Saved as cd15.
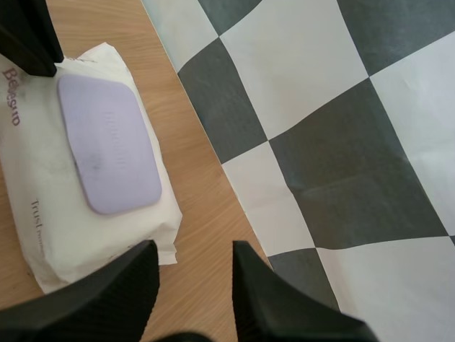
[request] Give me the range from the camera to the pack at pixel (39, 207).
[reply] 7.3 in.
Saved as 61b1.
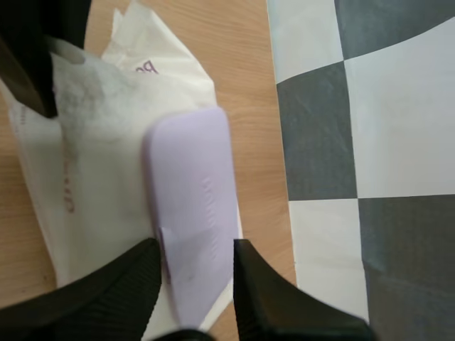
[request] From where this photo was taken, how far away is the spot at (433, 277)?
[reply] 9.1 in.
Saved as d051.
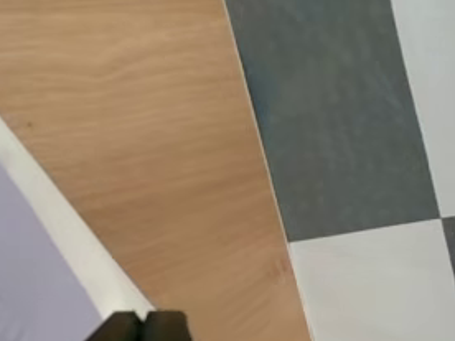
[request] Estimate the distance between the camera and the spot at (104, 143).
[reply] 10.9 in.
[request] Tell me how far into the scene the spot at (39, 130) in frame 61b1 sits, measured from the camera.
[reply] 4.6 in.
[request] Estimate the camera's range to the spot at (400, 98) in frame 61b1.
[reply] 10.4 in.
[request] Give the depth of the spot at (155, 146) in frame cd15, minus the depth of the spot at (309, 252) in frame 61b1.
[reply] -2.9 in.
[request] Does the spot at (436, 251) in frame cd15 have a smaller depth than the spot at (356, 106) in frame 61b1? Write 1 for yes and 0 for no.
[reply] 1
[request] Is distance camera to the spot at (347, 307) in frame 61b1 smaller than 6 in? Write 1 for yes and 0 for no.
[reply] 0
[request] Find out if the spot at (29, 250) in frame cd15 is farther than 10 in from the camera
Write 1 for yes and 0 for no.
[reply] 0
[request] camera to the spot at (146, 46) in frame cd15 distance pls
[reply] 15.7 in.
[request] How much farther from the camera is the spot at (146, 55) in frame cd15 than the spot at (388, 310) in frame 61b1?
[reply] 4.8 in.
